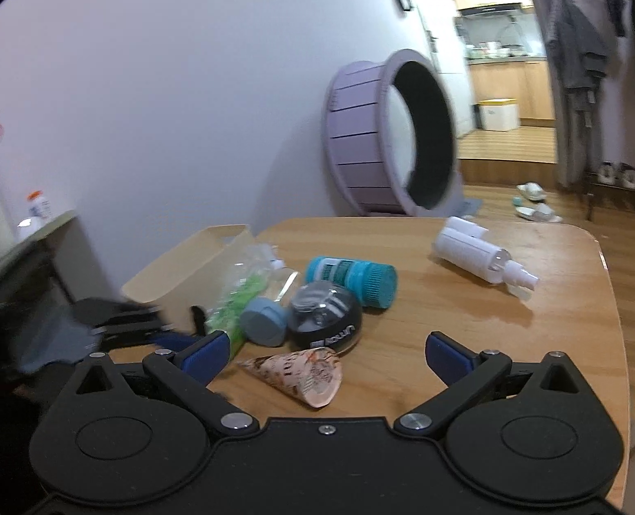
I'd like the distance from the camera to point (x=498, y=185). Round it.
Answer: ~1.7 m
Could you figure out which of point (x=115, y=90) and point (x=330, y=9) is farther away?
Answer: point (x=330, y=9)
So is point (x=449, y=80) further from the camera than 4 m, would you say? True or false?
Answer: false
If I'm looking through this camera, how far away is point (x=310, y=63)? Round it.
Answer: ~1.2 m
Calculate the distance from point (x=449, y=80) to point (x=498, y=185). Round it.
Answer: ~1.2 m
